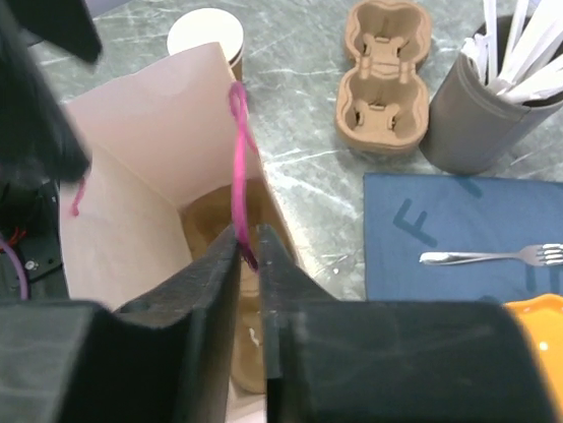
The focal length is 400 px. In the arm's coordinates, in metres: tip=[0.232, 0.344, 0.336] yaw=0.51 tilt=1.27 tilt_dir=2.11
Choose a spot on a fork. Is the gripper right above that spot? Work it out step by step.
Fork: pixel (499, 256)
Spot straight below the gripper: (283, 312)
Offset right in the image ≈ 0.244 m
Offset up in the image ≈ 0.059 m
Image right, in the arm's axes = (cos(yaw), sin(yaw)) = (cos(0.51), sin(0.51)) = (0.873, 0.488)
Image up, in the arm's axes = (-sin(yaw), cos(yaw)) = (-0.488, 0.873)
Move = offset right × image right + offset up × image up = 0.244 × (0.873, 0.488) + 0.059 × (-0.488, 0.873) = (0.184, 0.171) m
Goal = tip + move = (0.232, 0.344) + (0.184, 0.171) = (0.416, 0.515) m
Length of the move = √(0.184² + 0.171²) = 0.251 m
Lined up (within 0.02 m)? 0.251 ≥ 0.02, so no
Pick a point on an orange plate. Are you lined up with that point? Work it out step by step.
Orange plate: pixel (550, 350)
Spot straight below the gripper: (283, 312)
Offset right in the image ≈ 0.038 m
Offset up in the image ≈ -0.040 m
Image right, in the arm's axes = (cos(yaw), sin(yaw)) = (cos(0.51), sin(0.51)) = (0.873, 0.488)
Image up, in the arm's axes = (-sin(yaw), cos(yaw)) = (-0.488, 0.873)
Move = offset right × image right + offset up × image up = 0.038 × (0.873, 0.488) + (-0.040) × (-0.488, 0.873) = (0.053, -0.016) m
Goal = tip + move = (0.232, 0.344) + (0.053, -0.016) = (0.285, 0.328) m
Length of the move = √(0.053² + (-0.016)²) = 0.055 m
Lined up (within 0.02 m)? 0.055 ≥ 0.02, so no
